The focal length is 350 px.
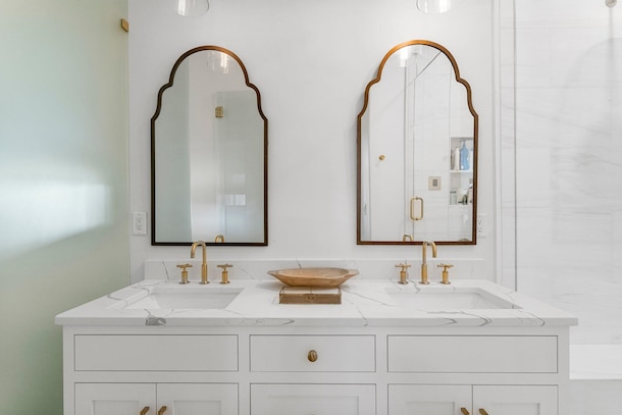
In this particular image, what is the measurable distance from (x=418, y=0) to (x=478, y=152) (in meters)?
0.79

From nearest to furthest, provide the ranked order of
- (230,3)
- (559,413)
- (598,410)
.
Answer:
(559,413) → (598,410) → (230,3)

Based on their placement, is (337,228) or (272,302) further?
(337,228)

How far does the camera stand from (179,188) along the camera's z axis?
1816mm

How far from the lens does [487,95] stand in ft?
5.98

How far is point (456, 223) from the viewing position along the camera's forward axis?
1.81 meters

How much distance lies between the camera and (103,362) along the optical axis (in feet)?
3.96

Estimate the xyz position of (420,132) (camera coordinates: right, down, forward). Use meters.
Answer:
(0.55, -0.38, 1.78)

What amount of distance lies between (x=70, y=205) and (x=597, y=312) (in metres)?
2.54

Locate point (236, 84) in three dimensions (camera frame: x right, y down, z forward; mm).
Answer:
(-381, -628, 1812)

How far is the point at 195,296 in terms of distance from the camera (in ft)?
5.40

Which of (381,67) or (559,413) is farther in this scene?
(381,67)

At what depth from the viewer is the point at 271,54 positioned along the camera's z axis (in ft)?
6.03

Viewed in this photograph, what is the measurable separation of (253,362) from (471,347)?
2.44ft

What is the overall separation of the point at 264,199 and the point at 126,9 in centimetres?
120

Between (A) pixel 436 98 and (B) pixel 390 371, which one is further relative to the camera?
(A) pixel 436 98

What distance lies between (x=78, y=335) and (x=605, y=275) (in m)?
2.40

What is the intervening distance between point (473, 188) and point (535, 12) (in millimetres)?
960

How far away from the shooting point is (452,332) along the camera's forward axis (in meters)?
1.20

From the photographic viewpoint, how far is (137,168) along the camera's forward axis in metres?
1.84

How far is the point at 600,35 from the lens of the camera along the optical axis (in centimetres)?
181

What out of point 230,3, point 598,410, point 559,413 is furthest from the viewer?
point 230,3

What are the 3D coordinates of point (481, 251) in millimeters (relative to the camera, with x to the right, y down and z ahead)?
(885, 228, 1827)
